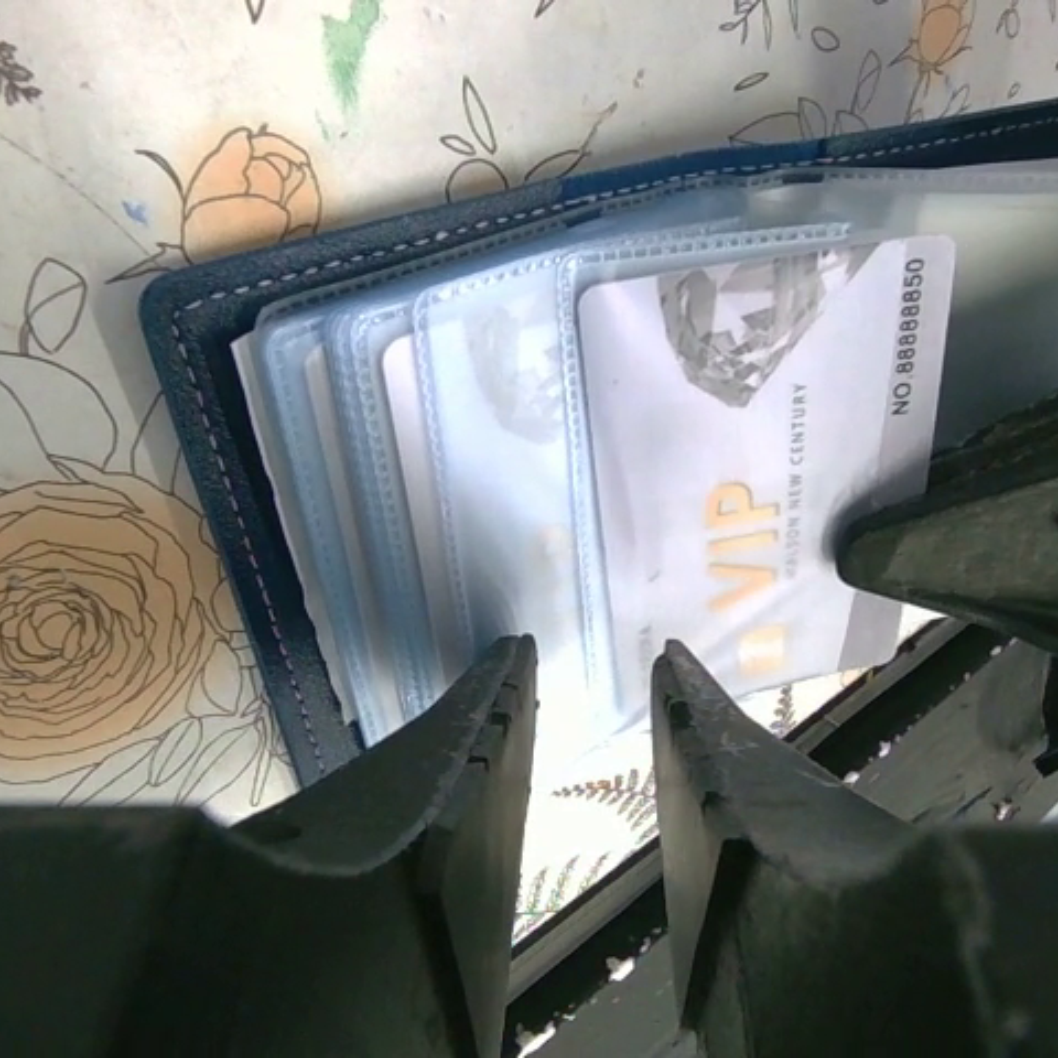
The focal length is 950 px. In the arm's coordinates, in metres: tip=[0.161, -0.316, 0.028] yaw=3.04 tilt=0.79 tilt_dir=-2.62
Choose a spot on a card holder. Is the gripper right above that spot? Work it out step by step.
Card holder: at (201, 303)
Spot straight below the gripper: (562, 642)
Offset right in the picture ≈ -0.045 m
Offset up in the picture ≈ 0.059 m
Picture right, in the arm's axes = (cos(yaw), sin(yaw)) = (cos(3.04), sin(3.04)) = (-0.995, 0.101)
Picture up, in the arm's axes = (-sin(yaw), cos(yaw)) = (-0.101, -0.995)
Move = offset right × picture right + offset up × picture up = -0.045 × (-0.995, 0.101) + 0.059 × (-0.101, -0.995) = (0.039, -0.063) m
Target = tip + move = (0.161, -0.316) + (0.039, -0.063) = (0.200, -0.379) m
Distance to move = √(0.039² + (-0.063)²) = 0.074 m
Lined up (within 0.02 m)? 0.074 ≥ 0.02, so no
